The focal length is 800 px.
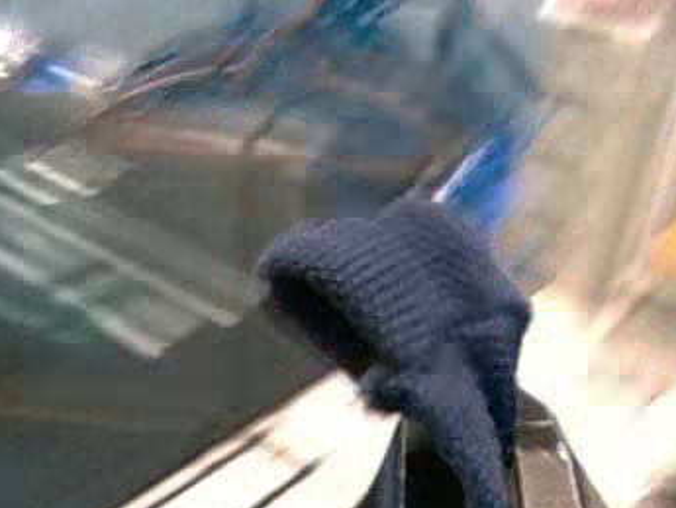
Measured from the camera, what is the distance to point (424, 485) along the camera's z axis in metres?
0.074

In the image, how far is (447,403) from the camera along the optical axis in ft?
0.245

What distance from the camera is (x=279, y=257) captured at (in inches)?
3.48

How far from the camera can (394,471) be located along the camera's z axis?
0.249ft

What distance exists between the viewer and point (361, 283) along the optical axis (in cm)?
7.9

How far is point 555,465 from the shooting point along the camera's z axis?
0.074m
